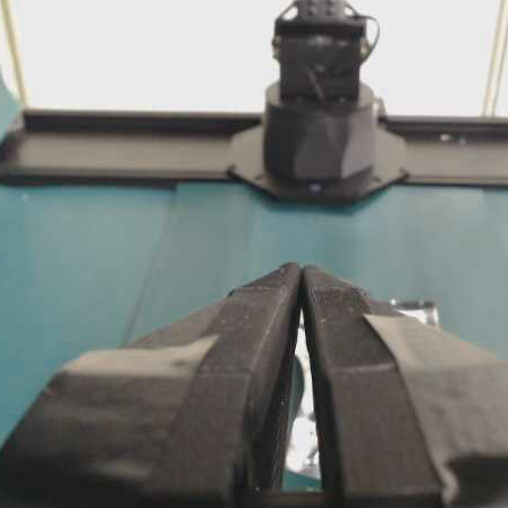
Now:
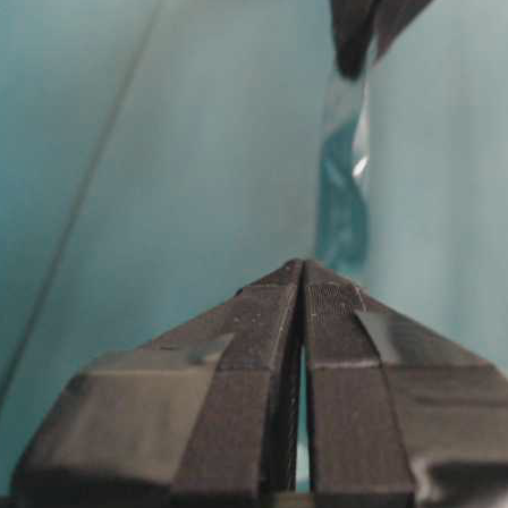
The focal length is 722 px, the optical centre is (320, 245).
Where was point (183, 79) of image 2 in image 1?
[177, 308]
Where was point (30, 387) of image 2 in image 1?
out of view
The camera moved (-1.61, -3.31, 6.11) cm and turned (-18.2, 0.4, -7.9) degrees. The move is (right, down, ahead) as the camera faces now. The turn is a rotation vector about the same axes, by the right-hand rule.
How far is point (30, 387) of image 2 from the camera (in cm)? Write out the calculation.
In image 1: out of view, so can't triangulate
Depth ≈ 34.2 cm
